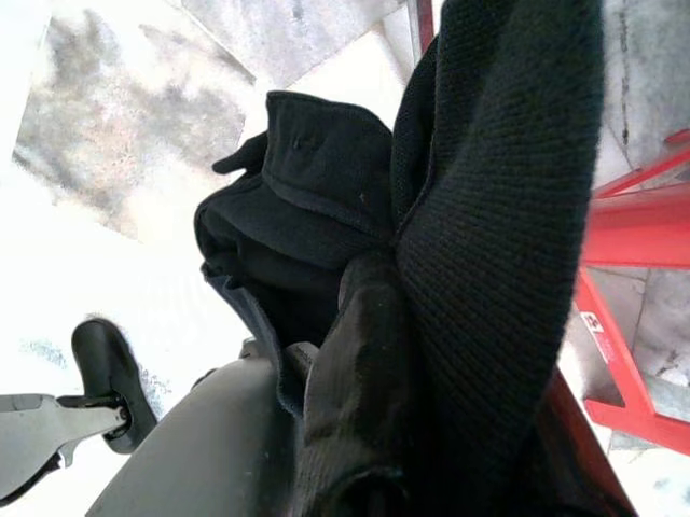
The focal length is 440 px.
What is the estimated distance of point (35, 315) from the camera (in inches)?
24.12

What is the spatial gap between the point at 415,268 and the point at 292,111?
0.080m

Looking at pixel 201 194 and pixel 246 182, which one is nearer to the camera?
pixel 246 182

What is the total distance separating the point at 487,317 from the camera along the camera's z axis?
0.056 metres

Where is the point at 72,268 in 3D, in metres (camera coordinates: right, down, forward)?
(-0.383, 0.019, 0.614)

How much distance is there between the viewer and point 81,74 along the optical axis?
614mm

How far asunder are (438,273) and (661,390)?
785mm

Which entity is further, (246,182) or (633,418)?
(633,418)

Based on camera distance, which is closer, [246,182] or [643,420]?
[246,182]

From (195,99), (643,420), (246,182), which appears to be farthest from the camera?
(195,99)

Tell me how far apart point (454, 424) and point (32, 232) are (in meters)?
0.717

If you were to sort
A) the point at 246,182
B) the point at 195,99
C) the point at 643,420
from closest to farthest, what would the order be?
the point at 246,182, the point at 643,420, the point at 195,99

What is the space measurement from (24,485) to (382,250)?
1.485 feet

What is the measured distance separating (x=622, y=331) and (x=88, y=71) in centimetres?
86.7

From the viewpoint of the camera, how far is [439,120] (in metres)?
0.079

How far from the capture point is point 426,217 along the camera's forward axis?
75mm

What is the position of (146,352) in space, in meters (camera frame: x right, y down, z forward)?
(-0.281, 0.139, 0.619)

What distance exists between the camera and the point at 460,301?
6.0 centimetres

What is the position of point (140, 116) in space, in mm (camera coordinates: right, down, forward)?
(-289, -195, 617)

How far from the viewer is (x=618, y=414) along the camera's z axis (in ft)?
1.879

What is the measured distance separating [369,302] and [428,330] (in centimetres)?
1.0

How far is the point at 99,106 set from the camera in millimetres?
615

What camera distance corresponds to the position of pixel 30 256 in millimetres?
612
